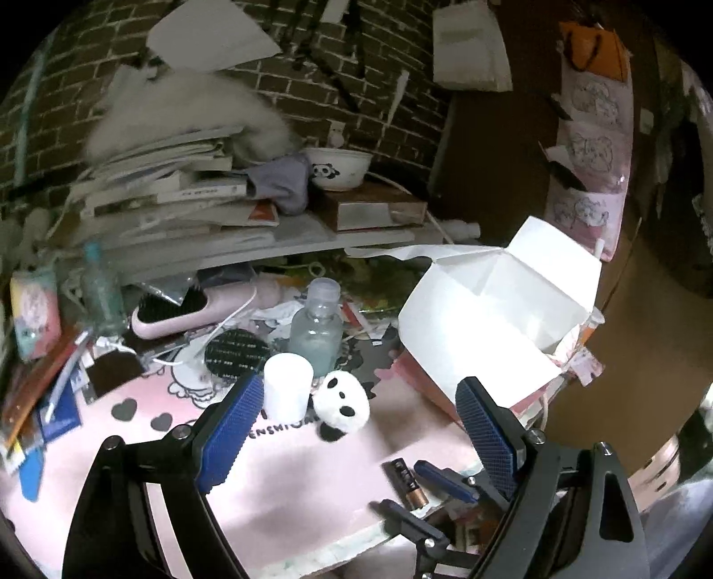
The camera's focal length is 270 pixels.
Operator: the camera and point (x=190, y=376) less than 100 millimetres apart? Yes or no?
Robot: no
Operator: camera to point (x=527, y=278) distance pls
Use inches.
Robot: About 11.9 inches.
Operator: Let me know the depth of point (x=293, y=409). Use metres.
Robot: That's 0.209 metres.
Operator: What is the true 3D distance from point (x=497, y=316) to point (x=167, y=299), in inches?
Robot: Estimated: 12.2 inches.
